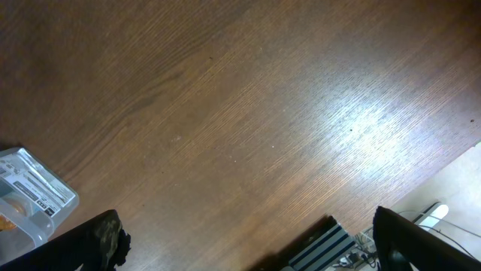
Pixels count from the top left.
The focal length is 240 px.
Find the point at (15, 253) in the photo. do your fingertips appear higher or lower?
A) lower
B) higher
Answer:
B
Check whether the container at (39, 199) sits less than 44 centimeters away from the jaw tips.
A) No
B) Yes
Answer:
B
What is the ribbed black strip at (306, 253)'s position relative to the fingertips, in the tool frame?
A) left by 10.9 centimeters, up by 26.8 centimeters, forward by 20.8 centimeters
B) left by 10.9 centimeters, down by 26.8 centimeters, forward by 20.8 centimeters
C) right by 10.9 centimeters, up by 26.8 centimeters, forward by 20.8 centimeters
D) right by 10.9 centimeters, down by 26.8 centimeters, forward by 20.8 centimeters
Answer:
D
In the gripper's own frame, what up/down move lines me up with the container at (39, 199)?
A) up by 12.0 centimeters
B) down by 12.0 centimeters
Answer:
B
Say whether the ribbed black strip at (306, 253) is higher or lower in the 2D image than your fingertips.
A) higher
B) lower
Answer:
B
